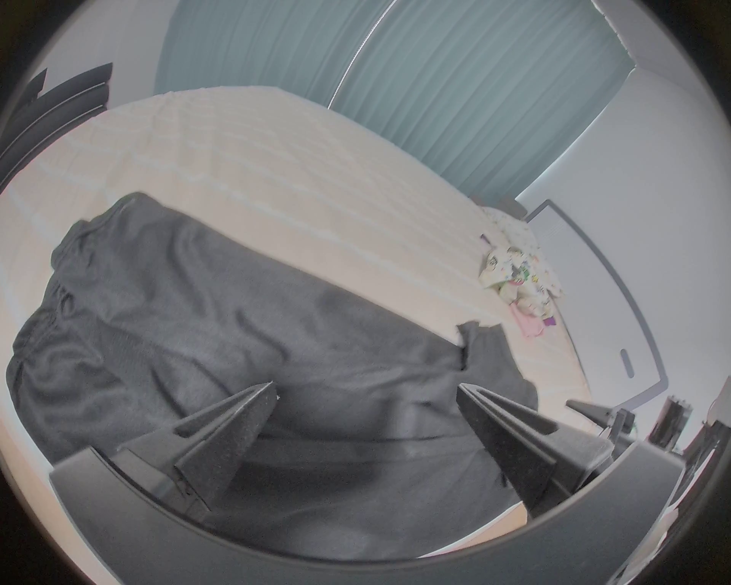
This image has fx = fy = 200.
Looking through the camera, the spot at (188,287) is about 10.8 centimeters away.
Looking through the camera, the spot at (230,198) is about 17.6 centimeters away.
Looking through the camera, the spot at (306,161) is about 30.4 centimeters away.
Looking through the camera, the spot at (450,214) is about 59.5 centimeters away.
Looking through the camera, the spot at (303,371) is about 12.1 centimeters away.
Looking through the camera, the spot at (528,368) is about 32.9 centimeters away.
